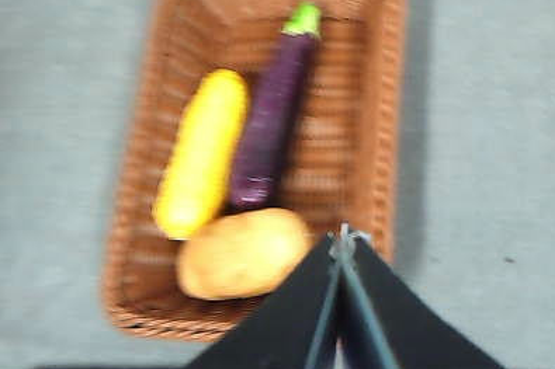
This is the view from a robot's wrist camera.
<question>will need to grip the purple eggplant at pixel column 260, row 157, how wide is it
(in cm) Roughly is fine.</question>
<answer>3 cm</answer>
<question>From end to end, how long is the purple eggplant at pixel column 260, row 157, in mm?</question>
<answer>169 mm</answer>
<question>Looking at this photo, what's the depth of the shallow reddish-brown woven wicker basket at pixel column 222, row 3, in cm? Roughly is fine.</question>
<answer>53 cm</answer>
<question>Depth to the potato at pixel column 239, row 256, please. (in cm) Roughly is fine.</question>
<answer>41 cm</answer>
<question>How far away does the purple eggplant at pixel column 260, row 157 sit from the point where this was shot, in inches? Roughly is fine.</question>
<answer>18 in</answer>
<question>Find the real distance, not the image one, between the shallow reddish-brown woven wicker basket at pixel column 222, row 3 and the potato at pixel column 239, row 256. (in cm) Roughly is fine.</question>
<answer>22 cm</answer>
